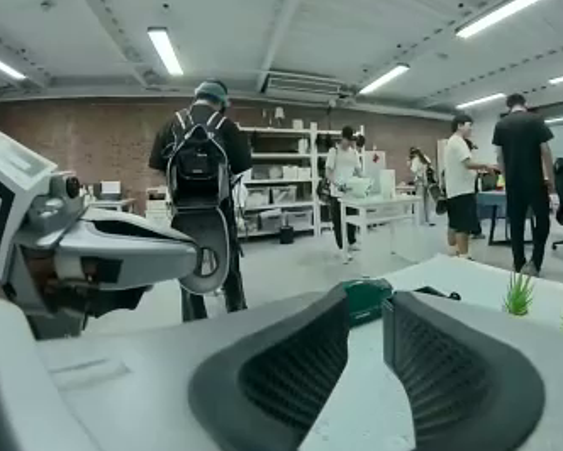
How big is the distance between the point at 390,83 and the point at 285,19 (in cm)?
280.9

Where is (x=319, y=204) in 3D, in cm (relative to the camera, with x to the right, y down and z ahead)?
(63.6, -35.4, 439.3)

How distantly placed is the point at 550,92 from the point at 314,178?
490.1 centimetres

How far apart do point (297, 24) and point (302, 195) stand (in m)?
2.73

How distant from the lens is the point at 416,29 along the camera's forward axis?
2.18 m

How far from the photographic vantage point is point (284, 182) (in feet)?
14.47

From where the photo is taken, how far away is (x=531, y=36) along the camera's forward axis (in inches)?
62.83

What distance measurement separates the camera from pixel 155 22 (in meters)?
2.46

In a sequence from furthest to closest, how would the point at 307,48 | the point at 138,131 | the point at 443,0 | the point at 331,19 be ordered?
the point at 138,131 > the point at 307,48 > the point at 331,19 > the point at 443,0

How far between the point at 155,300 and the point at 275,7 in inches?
120.77

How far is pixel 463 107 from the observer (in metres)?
3.89

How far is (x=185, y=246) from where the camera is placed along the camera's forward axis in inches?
8.61

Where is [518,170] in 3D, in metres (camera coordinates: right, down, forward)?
(1.835, -0.364, 1.422)

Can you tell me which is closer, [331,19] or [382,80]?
[331,19]

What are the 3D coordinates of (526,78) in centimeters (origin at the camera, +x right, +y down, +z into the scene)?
(399.0, -237.5, 250.1)

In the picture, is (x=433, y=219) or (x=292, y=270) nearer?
(x=292, y=270)

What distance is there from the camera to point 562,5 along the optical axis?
3.024 ft

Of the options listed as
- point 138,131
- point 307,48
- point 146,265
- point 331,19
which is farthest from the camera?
point 138,131

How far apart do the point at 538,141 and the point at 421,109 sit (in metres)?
3.70

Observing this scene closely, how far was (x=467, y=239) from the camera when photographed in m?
2.14

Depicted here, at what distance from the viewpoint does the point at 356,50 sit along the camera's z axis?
9.528ft

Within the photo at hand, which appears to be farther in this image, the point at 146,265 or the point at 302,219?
the point at 302,219

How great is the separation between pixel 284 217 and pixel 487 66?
4.26 metres
